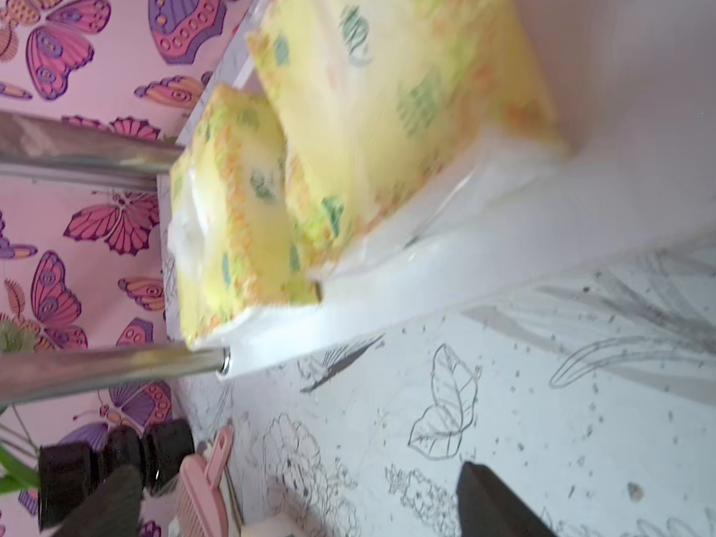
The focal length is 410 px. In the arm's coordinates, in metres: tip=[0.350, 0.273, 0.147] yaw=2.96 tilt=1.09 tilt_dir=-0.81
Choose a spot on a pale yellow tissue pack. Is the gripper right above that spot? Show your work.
Pale yellow tissue pack: pixel (231, 238)
Where the gripper would land: (581, 406)
Offset right in the picture: about -0.106 m
Offset up in the picture: about 0.070 m
Picture right, in the arm's axes = (cos(yaw), sin(yaw)) = (cos(2.96), sin(2.96)) = (-0.984, 0.181)
Picture up, in the arm's axes = (-sin(yaw), cos(yaw)) = (-0.181, -0.984)
Move = offset right * picture right + offset up * picture up = -0.106 * (-0.984, 0.181) + 0.070 * (-0.181, -0.984) = (0.092, -0.088) m
Target = tip + move = (0.350, 0.273) + (0.092, -0.088) = (0.442, 0.185) m
Length of the move = sqrt(0.092^2 + (-0.088)^2) = 0.127 m
Lined up (within 0.02 m)? 0.127 >= 0.02, so no
